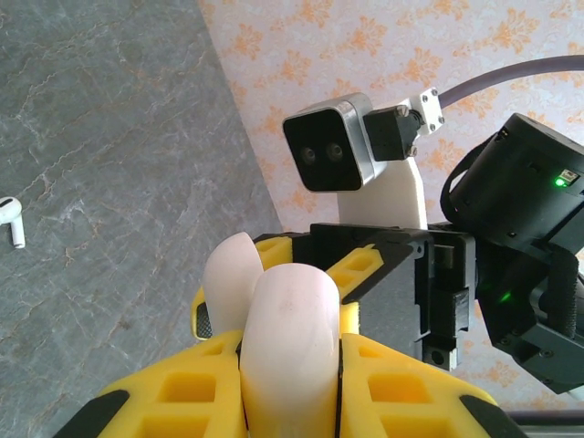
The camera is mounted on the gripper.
closer one? the surface at column 407, row 246 / the surface at column 168, row 104
=> The surface at column 407, row 246 is closer to the camera.
Is the surface at column 191, row 48 more remote from the camera than the open white charging case at column 283, row 318? (yes/no)
=> yes
closer to camera: the surface at column 261, row 317 or the surface at column 98, row 203?
=> That would be the surface at column 261, row 317.
How far does the surface at column 277, row 361 lie from the point of view of this shot?
=> Its depth is about 6.6 centimetres.
What's the distance to the surface at column 139, row 395 from the camera position?
=> The depth is 6.1 centimetres.
